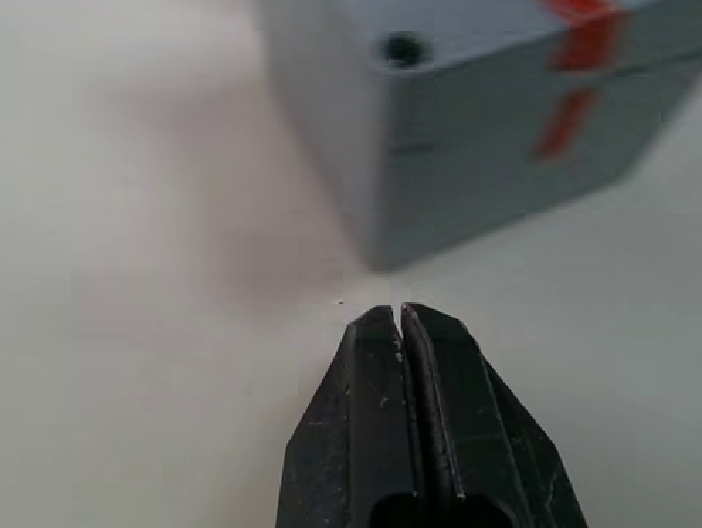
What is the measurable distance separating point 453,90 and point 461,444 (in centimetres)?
5.1

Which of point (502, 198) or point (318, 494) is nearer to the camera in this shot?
point (318, 494)

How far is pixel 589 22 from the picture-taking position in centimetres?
8.3

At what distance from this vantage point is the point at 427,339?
78 mm

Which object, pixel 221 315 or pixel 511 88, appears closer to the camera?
pixel 511 88

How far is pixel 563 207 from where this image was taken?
132 mm

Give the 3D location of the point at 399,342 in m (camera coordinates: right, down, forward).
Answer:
(0.007, 0.011, 0.079)

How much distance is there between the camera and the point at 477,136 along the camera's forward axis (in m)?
0.096

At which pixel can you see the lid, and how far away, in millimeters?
(515,13), 83 millimeters

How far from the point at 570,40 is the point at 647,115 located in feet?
0.126

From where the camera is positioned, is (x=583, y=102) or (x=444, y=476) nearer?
(x=444, y=476)

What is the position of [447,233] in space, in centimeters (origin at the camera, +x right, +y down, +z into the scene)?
(2.1, -0.6, 12.0)

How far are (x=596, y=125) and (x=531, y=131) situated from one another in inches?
0.68

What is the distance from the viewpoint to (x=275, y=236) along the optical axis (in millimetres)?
127

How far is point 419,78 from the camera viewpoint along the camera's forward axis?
0.079m

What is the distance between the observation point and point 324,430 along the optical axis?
6.8 centimetres

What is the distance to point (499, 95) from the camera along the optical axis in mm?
89

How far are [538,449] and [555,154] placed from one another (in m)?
0.066
